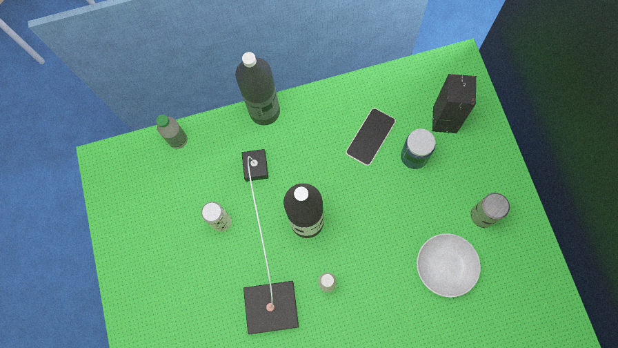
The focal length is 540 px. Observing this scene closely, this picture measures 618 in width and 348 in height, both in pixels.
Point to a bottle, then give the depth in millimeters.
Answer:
(304, 210), 1177 millimeters

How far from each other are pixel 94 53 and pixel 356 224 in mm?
948

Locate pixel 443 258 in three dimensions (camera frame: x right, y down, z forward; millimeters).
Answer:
(345, 217, 1397)

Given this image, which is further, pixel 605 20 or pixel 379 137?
pixel 379 137

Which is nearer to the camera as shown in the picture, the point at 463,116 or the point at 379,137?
the point at 463,116

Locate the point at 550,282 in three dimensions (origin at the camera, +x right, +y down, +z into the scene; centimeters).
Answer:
(61.2, 27.3, 137.5)

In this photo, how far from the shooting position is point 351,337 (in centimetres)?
135.6

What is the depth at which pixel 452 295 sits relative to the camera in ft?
4.394

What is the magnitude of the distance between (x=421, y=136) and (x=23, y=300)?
1902 millimetres

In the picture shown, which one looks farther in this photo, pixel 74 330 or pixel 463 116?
pixel 74 330

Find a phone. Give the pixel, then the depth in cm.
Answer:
(370, 137), 149.0 cm

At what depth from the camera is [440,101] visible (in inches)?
55.18

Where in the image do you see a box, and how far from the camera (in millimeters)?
(454, 103), 1303 millimeters

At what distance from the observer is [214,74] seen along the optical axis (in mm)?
1972

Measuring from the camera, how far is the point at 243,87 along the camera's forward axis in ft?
4.252

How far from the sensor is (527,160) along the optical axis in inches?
61.57

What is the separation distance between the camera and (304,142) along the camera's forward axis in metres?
1.501

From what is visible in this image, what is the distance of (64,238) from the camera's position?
2400mm

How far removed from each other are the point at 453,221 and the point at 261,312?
1.802 feet

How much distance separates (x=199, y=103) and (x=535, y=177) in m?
1.269
